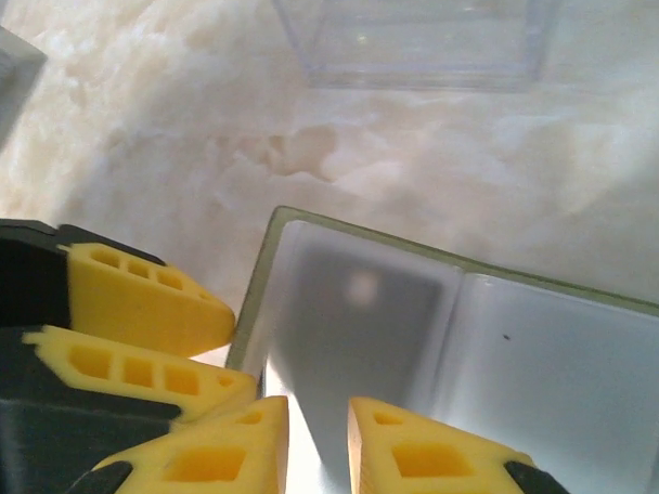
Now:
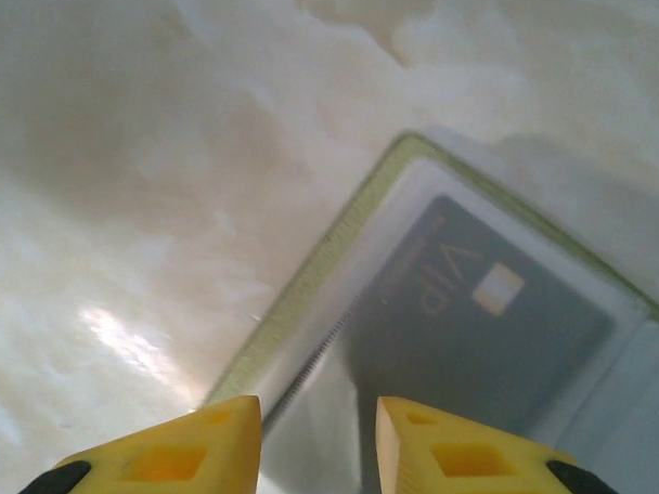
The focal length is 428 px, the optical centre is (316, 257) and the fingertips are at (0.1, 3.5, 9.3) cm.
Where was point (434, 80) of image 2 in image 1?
[347, 183]
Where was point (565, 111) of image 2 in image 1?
[425, 172]
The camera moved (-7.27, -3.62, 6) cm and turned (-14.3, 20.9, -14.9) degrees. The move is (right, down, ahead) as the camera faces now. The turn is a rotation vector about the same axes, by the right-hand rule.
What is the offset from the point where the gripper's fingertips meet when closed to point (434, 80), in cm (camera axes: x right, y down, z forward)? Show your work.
In image 1: (347, 183)
Lens distortion: small
Without the rotation = (347, 183) rotated by (14.3, -20.9, 14.9) degrees = (220, 51)
Shift in x = 220 - 434 = -214 px
Pixels from centre = 220 - 316 = -96 px
Depth = (focal length * move right - pixels from centre * move ahead) / shift = (428 * (-7.27) - (-96) * 6) / (-214) = (-3111.56 - (-576)) / (-214) = -2535.56 / (-214) = 11.8 cm
Right of the camera = (x - centre x) * depth / focal length = (434 - 316) * 11.8 / 428 = 3.3 cm
Down from the camera = (y - centre y) * depth / focal length = (80 - 257) * 11.8 / 428 = -4.9 cm
Offset = (right, down, depth) - fingertips = (3.3, -4.9, 11.8) - (0.1, 3.5, 9.3) = (3.2, -8.4, 2.5) cm
Between the fingers? no
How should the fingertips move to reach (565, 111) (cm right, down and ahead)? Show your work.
In image 1: (425, 172)
Lens distortion: small
Without the rotation = (425, 172) rotated by (14.3, -20.9, 14.9) degrees = (303, 71)
Shift in x = 303 - 565 = -262 px
Pixels from centre = 303 - 316 = -13 px
Depth = (focal length * move right - pixels from centre * move ahead) / shift = (428 * (-7.27) - (-13) * 6) / (-262) = (-3111.56 - (-78)) / (-262) = -3033.56 / (-262) = 11.6 cm
Right of the camera = (x - centre x) * depth / focal length = (565 - 316) * 11.6 / 428 = 6.7 cm
Down from the camera = (y - centre y) * depth / focal length = (111 - 257) * 11.6 / 428 = -4.0 cm
Offset = (right, down, depth) - fingertips = (6.7, -4.0, 11.6) - (0.1, 3.5, 9.3) = (6.6, -7.5, 2.3) cm
Between the fingers? no
